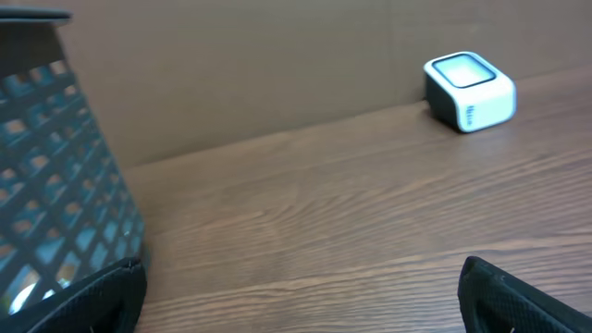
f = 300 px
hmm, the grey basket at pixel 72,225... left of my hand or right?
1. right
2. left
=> 2. left
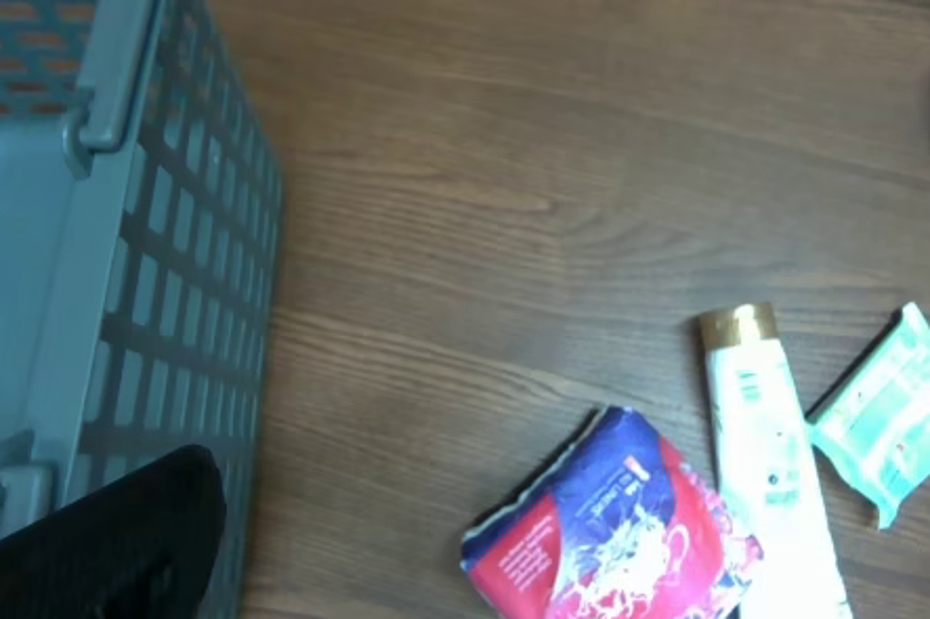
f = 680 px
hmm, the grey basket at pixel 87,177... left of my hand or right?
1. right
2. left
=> 2. left
